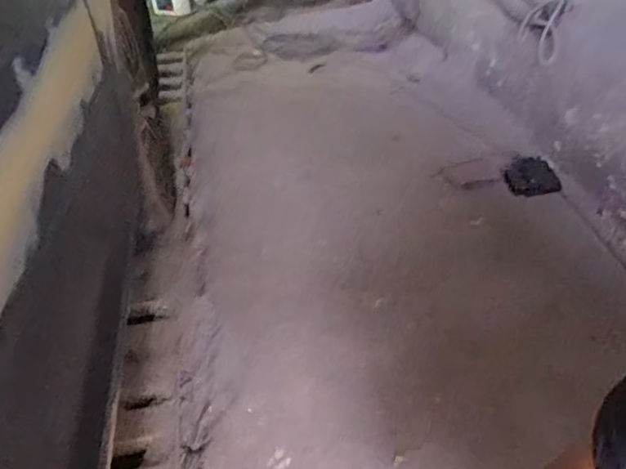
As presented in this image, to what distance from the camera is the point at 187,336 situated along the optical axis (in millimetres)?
1144

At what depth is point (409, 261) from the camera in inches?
46.66

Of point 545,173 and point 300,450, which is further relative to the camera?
point 545,173

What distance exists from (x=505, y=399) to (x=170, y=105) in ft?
5.027

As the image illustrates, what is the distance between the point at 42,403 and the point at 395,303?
671mm

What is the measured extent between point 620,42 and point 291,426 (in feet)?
3.186

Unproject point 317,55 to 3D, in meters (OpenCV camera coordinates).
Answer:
(0.018, -0.702, 2.193)

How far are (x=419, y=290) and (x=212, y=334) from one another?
0.431 m

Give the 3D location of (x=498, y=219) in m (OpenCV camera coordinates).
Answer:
(0.435, -0.035, 1.305)

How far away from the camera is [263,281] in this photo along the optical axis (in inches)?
44.88

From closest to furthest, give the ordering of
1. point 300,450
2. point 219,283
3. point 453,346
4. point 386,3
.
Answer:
point 300,450
point 453,346
point 219,283
point 386,3

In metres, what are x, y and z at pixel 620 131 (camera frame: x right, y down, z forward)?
(0.651, -0.219, 1.181)

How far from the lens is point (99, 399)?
2.194 feet

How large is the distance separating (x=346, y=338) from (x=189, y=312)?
346 millimetres

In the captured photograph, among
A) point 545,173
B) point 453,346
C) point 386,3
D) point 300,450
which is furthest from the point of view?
point 386,3

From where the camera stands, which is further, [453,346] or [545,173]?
[545,173]

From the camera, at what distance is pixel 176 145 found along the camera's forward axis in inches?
78.93

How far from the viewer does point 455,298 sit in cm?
113.7

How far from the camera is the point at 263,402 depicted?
91.8 cm

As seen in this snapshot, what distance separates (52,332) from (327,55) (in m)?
1.789

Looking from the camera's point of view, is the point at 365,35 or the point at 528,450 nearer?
the point at 528,450

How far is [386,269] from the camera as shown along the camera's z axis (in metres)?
1.173

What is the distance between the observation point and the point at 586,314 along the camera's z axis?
3.611 feet
